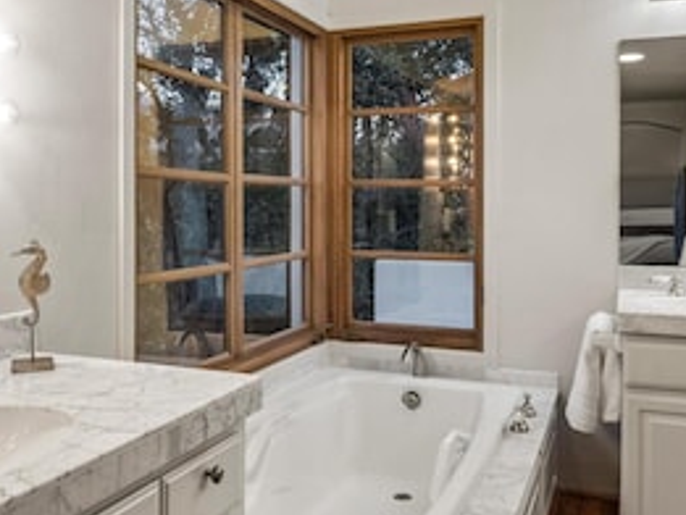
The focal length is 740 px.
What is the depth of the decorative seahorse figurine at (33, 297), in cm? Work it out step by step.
Opposite edges: (29, 243), (34, 372)
Real size ≈ 29.0 cm
Size in the image = sqrt((34 - 29)^2 + (372 - 243)^2) = 129 px
Depth = focal length * real size / size in the image = 740 * 29.0 / 129 = 166.4 cm
